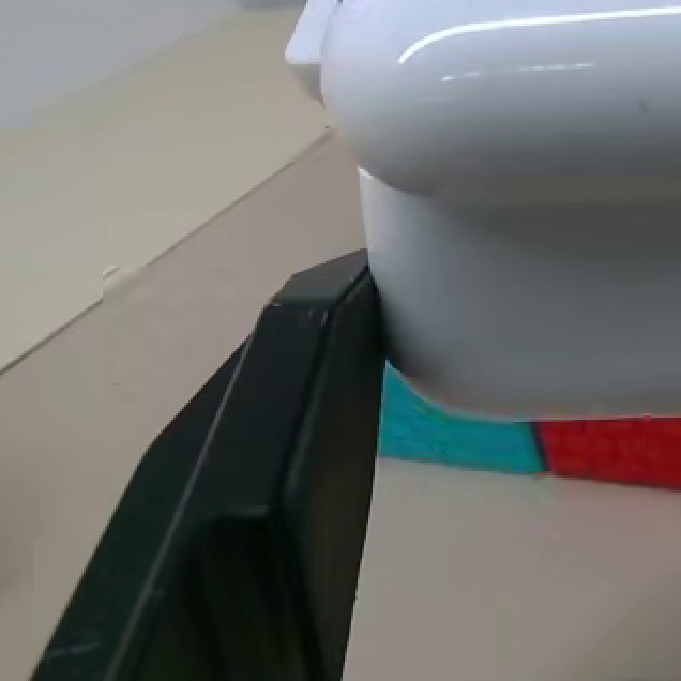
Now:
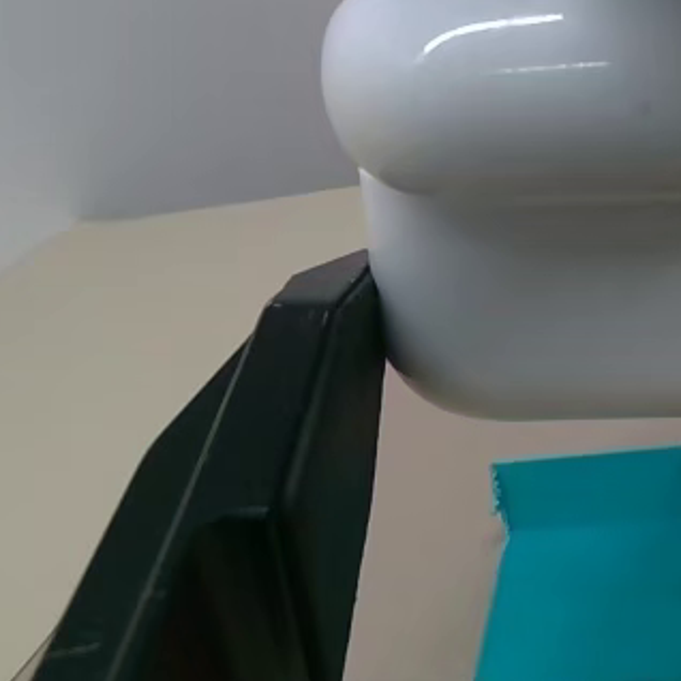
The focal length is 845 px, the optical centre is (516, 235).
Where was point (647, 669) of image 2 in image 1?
hidden
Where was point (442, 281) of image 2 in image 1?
moved
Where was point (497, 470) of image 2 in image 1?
hidden
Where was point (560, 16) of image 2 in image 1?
moved
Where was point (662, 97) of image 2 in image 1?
moved
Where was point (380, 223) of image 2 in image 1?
on the gripper
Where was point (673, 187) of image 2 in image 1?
on the gripper
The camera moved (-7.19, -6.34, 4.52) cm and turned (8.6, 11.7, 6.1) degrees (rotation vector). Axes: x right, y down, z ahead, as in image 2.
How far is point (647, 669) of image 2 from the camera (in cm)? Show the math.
In image 1: hidden, so can't triangulate
Depth ≈ 23.9 cm
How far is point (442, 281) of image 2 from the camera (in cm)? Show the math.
In image 1: it moved, so can't triangulate
Depth ≈ 8.5 cm
